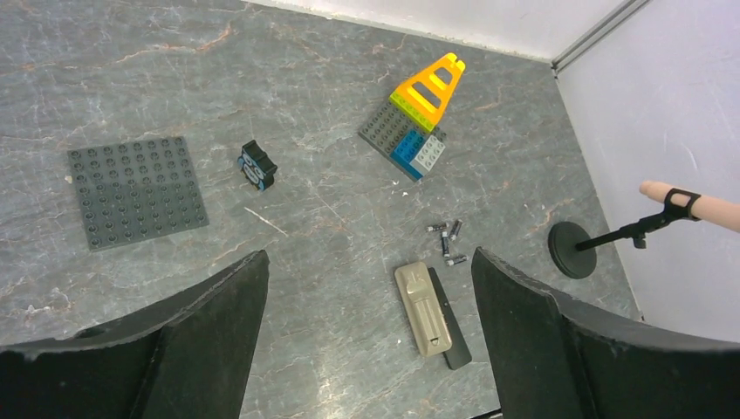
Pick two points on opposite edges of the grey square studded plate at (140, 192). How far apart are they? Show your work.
Real size ≈ 12.9 cm
Edges: (127, 142), (149, 239)
Size in pixels = √((149 − 127)² + (239 − 142)²) = 99 px
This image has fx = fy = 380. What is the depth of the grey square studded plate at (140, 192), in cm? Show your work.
Depth = focal length × real size / size in pixels = 380 × 12.9 / 99 = 49.5 cm
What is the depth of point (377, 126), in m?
0.643
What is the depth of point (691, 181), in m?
0.741
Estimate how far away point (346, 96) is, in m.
0.646
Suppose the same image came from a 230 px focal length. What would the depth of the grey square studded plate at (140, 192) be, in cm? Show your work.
Depth = focal length × real size / size in pixels = 230 × 12.9 / 99 = 30.0 cm
